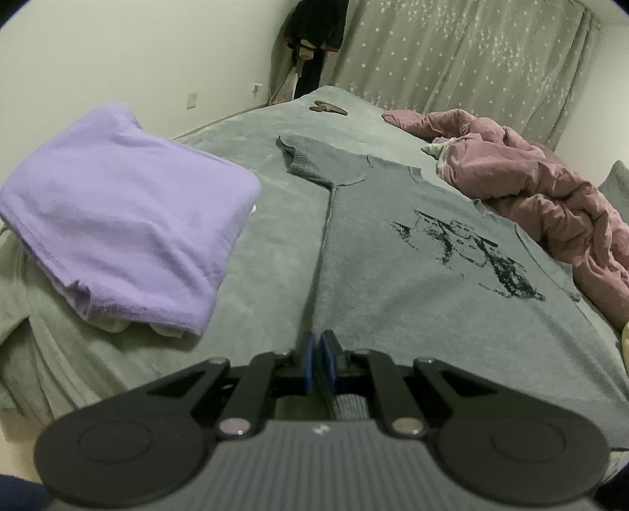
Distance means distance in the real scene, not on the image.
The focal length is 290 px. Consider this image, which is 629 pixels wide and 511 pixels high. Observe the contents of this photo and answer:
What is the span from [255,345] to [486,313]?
254 mm

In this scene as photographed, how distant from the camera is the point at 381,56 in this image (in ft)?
6.47

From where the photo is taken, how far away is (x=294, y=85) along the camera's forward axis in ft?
7.04

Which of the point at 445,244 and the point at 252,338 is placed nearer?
the point at 252,338

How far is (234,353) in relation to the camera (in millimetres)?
160

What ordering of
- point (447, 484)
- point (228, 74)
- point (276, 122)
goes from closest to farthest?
point (447, 484) < point (276, 122) < point (228, 74)

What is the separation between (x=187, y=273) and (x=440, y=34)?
2803mm

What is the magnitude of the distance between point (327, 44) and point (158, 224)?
2.43 metres

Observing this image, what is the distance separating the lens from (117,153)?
180mm

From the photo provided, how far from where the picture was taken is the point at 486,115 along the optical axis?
2.09 metres

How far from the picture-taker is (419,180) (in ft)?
1.83

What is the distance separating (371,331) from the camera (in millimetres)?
210

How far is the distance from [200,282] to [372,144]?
2.282 ft

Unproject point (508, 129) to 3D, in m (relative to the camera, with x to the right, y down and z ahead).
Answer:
(0.691, -0.521, 0.824)

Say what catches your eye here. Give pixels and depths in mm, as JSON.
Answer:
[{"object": "grey knit T-shirt", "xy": [413, 252], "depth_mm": 332}, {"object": "folded purple garment", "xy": [118, 220], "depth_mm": 144}]

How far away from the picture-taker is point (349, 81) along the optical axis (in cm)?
216.1

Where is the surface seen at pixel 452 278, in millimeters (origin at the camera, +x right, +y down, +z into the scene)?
(154, 9, 319)

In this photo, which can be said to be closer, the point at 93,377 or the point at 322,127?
the point at 93,377
